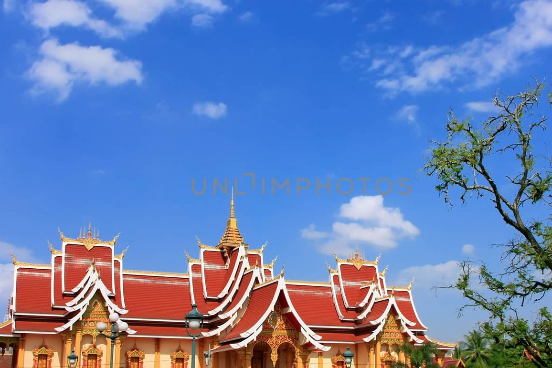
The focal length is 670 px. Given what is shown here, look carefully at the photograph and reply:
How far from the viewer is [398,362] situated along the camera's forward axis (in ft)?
100

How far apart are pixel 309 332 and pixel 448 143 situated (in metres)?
18.2

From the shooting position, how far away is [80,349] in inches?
1263

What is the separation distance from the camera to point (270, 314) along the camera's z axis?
3262 centimetres

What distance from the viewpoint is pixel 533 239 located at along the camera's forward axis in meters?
16.0

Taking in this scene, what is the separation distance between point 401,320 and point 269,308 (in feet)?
26.3

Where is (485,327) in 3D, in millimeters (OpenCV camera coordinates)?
(4941, 3375, 15693)

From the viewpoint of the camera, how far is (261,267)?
3815 cm

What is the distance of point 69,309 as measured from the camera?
31.9 meters

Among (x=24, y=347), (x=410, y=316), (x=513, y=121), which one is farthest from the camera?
(x=410, y=316)

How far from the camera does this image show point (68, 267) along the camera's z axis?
1372 inches

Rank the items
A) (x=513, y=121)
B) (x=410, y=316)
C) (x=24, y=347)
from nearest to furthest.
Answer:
(x=513, y=121) < (x=24, y=347) < (x=410, y=316)

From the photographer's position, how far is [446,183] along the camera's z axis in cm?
1687

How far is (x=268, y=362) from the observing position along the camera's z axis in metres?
35.5

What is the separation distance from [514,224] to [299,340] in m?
18.5

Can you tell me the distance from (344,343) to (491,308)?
824 inches

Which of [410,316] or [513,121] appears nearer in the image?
[513,121]

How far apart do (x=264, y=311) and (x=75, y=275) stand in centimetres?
1000

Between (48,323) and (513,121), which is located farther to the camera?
(48,323)

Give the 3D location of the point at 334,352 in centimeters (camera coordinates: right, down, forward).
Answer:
(314, 907, 3603)

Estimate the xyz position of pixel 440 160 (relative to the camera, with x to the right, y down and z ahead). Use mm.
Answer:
(4107, -592, 16630)

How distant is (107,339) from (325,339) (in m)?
11.2
